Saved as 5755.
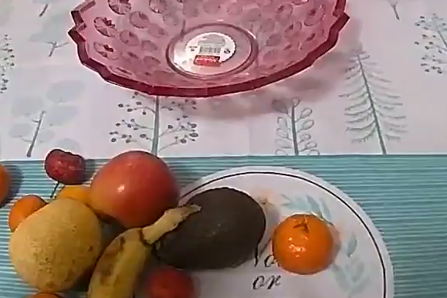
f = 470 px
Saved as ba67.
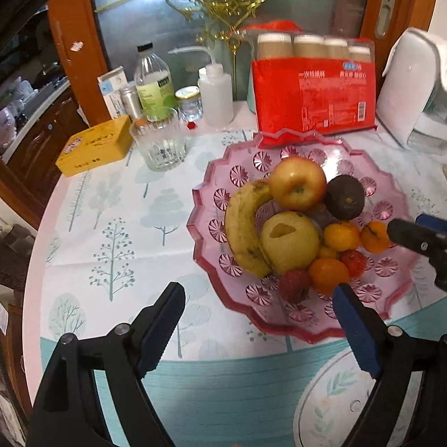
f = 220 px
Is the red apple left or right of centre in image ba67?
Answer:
right
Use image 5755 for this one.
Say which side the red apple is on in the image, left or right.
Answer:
left
